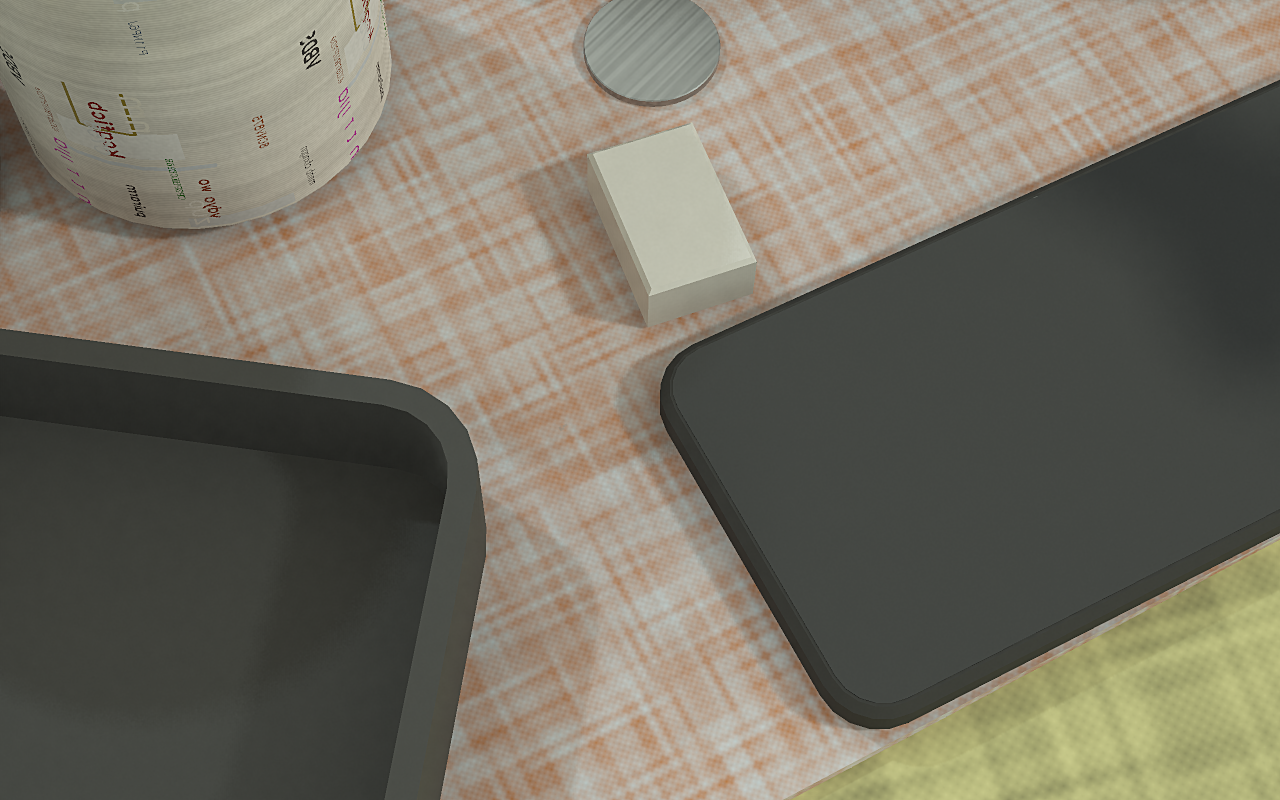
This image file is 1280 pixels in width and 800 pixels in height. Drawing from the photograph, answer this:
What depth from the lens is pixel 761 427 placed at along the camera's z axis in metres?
0.332

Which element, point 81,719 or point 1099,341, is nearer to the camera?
point 81,719

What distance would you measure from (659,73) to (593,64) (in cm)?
1.2

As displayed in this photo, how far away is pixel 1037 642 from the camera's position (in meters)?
0.316

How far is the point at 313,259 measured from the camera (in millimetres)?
354

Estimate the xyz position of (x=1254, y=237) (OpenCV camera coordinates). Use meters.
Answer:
(0.106, -0.028, 0.350)

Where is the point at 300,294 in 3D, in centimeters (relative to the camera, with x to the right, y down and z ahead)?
(-5.9, -1.8, 35.1)

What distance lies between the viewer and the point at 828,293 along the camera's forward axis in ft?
1.126

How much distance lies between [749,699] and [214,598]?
86 mm

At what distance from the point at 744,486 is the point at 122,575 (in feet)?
0.329

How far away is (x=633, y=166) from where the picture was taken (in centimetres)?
35.0

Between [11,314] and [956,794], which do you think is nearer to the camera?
[956,794]

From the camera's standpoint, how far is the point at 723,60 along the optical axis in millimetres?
375

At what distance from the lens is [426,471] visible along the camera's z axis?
329 millimetres

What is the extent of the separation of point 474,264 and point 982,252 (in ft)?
0.288

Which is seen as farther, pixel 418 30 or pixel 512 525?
pixel 418 30

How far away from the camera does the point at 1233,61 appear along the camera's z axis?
0.377 m
